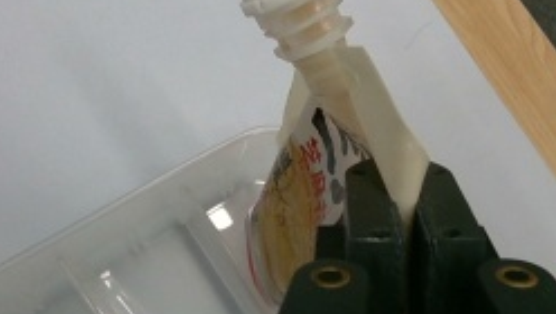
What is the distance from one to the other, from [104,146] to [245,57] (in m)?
0.090

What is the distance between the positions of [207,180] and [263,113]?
61mm

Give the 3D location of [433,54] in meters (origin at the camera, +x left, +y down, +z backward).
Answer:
(-0.103, -0.067, -0.310)

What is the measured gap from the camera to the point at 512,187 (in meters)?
0.295

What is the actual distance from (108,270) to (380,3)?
224mm

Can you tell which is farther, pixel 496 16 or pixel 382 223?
pixel 496 16

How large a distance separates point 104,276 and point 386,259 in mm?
199

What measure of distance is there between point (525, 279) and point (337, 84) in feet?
0.174

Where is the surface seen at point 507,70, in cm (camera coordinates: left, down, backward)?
(-17.0, -6.4, -34.1)

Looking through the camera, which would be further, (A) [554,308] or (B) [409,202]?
(B) [409,202]

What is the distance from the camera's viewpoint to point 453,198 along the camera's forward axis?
87 millimetres

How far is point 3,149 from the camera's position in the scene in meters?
0.255

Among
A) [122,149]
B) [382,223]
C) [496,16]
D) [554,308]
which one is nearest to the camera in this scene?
[554,308]

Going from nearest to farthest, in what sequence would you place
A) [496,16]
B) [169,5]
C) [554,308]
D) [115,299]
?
[554,308] < [115,299] < [169,5] < [496,16]

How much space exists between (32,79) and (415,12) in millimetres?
228

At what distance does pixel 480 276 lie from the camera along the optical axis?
68mm

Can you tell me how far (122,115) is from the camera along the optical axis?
0.268 meters

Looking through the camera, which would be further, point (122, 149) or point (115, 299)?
point (122, 149)

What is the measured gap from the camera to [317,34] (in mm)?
97

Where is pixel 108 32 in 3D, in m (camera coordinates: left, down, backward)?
(0.090, -0.067, -0.280)

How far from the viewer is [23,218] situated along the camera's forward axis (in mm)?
247

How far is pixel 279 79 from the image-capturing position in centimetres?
28.8

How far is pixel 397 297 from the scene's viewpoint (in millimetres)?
78
